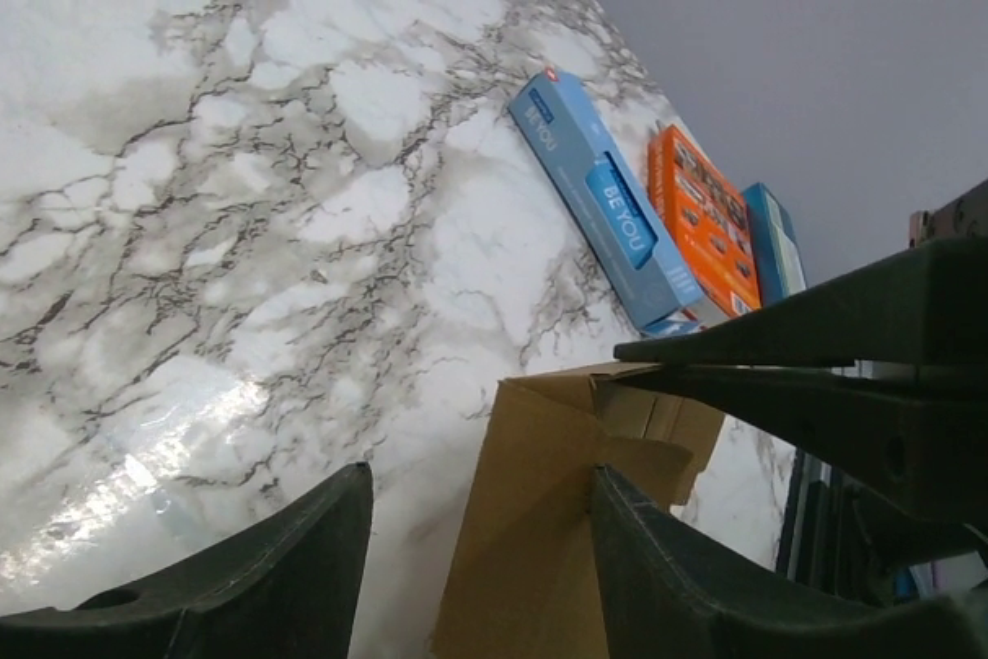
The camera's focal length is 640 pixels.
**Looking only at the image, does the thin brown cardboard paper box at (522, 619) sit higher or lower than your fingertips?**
lower

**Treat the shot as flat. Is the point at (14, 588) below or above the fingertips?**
below

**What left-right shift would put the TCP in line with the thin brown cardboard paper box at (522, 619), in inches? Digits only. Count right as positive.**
0.4

